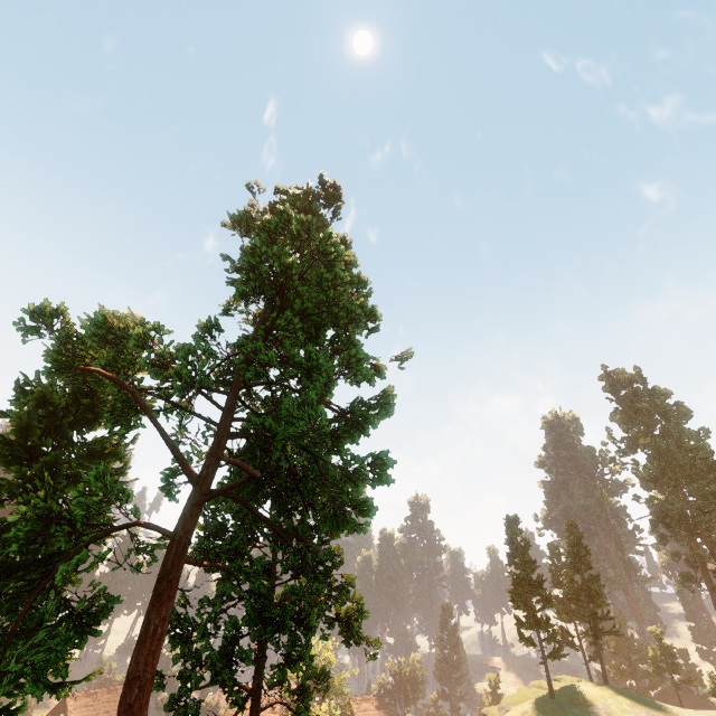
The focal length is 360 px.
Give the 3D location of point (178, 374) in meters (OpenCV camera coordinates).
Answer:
(-8.10, 0.73, 16.14)

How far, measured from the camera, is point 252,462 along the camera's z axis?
19.2 m

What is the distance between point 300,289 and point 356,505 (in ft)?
33.1

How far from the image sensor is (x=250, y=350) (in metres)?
15.4

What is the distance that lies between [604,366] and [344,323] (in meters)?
58.2

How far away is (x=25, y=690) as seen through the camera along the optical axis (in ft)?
31.8

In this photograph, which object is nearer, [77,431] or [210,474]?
[210,474]

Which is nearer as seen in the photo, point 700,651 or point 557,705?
point 557,705

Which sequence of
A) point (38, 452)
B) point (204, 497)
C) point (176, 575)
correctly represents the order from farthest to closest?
point (38, 452)
point (204, 497)
point (176, 575)

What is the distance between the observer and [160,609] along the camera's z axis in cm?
1111

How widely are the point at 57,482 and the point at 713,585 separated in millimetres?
63486

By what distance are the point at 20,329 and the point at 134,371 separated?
422 centimetres

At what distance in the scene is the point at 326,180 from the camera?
24781mm

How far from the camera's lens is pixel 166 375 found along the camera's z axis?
15586mm

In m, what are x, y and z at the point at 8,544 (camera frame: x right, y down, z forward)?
(-13.00, 6.93, 13.31)

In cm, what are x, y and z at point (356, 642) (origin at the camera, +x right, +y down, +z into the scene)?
(-8, 1442, 1812)

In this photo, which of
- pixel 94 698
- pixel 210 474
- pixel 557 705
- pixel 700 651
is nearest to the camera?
pixel 210 474

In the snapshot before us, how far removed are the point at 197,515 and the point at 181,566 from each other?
1670mm

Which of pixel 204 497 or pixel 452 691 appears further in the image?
pixel 452 691

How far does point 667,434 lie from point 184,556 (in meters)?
61.2

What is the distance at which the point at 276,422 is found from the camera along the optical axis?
59.1ft

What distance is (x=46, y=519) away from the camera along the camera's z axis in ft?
41.2

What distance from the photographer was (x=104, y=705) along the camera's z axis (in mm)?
60375
